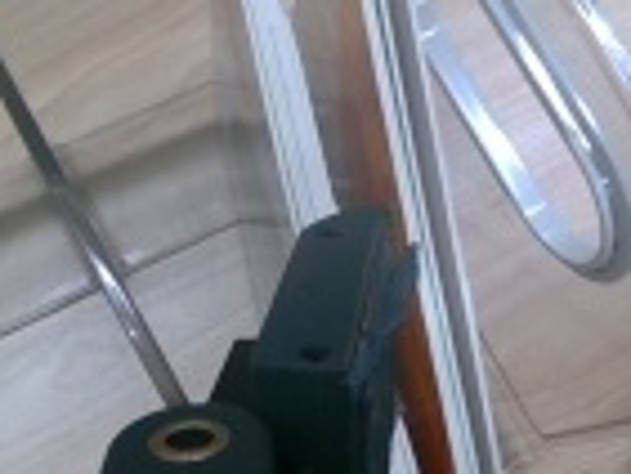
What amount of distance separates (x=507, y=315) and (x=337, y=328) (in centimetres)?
20.9

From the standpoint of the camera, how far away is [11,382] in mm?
272

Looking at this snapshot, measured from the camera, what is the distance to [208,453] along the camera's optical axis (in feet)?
0.242

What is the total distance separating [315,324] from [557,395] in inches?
8.28

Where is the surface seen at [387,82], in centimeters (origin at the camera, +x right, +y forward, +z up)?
(1.2, 15.4, 2.4)

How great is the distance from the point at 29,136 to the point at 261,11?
0.134 feet

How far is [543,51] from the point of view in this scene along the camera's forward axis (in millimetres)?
157

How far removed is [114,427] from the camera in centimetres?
27.0

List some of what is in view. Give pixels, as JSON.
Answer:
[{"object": "rack", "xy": [6, 158]}, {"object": "book", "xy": [387, 185]}]

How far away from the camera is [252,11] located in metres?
0.155

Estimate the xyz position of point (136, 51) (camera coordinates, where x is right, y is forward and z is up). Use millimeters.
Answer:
(-52, 300, 55)

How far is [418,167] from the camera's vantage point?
150 mm

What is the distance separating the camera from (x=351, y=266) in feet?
0.316

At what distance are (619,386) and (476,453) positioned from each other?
158mm

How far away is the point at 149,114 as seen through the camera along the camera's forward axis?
0.295m
